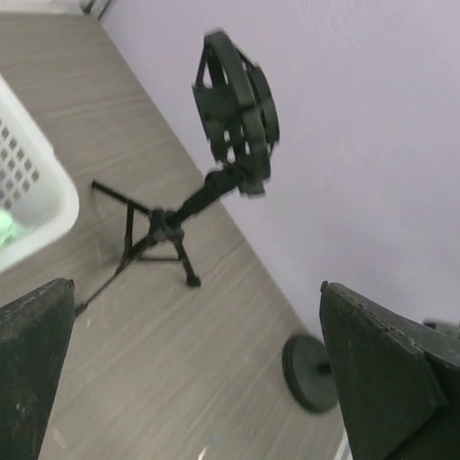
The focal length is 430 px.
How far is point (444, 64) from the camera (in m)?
0.46
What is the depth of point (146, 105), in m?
0.62
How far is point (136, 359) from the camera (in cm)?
43.0
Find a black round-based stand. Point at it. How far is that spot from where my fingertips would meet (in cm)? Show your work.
Where the fingertips would meet: at (196, 290), depth ≈ 14.9 cm
Black round-based stand: at (306, 367), depth ≈ 57.2 cm
Ahead = object depth − fingertip depth = 57.2 − 14.9 = 42.3 cm
Right of the fingertips ≈ 14.1 cm
Down from the fingertips ≈ 15.4 cm
Distance = √(ahead² + right² + down²) = √(42.3² + 14.1² + 15.4²) = 47.2 cm
